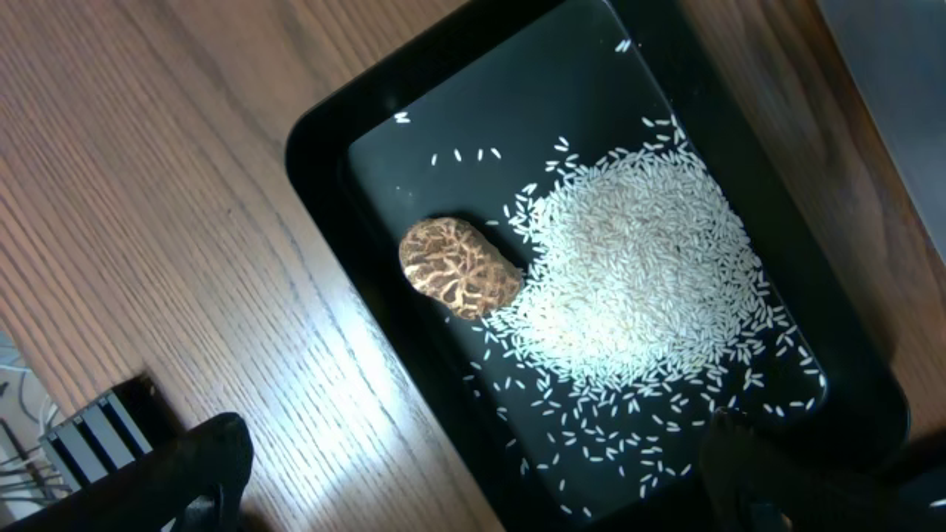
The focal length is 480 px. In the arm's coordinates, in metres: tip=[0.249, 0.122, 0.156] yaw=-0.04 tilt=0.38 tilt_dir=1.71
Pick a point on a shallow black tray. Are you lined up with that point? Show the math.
Shallow black tray: at (359, 167)
Where the gripper would land: (494, 309)
Offset right in the picture ≈ -0.075 m
Offset up in the picture ≈ 0.073 m
Picture right, in the arm's axes = (cos(yaw), sin(yaw)) = (cos(-0.04), sin(-0.04)) = (0.999, -0.040)
Picture up, in the arm's axes = (-sin(yaw), cos(yaw)) = (0.040, 0.999)
Move = offset right · picture right + offset up · picture up = -0.075 · (0.999, -0.040) + 0.073 · (0.040, 0.999) = (-0.072, 0.076) m
Target = tip + move = (0.249, 0.122) + (-0.072, 0.076) = (0.177, 0.198) m
Distance to move = √((-0.072)² + 0.076²) = 0.105 m
Lined up (within 0.02 m)? 0.105 ≥ 0.02, so no
